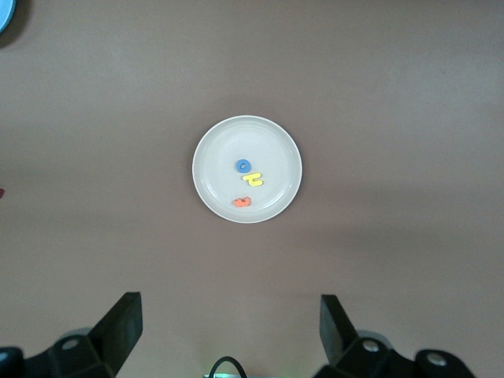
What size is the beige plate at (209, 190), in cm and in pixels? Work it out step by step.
Physical size ≈ 20.2 cm
Edge pixels: (192, 169), (302, 169)
Size in pixels = 302 - 192 = 110 px
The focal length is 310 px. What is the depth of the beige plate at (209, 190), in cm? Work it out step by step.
Depth = focal length · physical size / size in pixels = 310 · 20.2 / 110 = 56.9 cm
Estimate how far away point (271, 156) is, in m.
0.57
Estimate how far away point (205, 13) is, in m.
0.52
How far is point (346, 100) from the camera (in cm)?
54.6
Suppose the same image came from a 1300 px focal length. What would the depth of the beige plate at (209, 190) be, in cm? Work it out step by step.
Depth = focal length · physical size / size in pixels = 1300 · 20.2 / 110 = 238.7 cm
